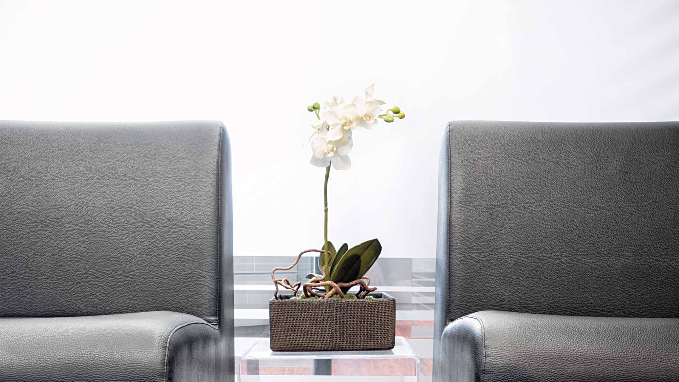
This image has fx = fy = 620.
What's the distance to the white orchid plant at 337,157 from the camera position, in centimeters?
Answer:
123.9 centimeters from the camera.
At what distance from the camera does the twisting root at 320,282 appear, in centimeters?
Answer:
The depth is 127.2 centimeters.
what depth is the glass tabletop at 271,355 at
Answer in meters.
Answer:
I'd estimate 1.213 meters.
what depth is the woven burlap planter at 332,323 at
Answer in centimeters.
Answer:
Somewhere near 122.7 centimeters.
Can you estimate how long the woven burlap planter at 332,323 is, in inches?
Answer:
It's 9.8 inches long.
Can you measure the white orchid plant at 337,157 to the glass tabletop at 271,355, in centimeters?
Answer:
Roughly 41.0 centimeters.
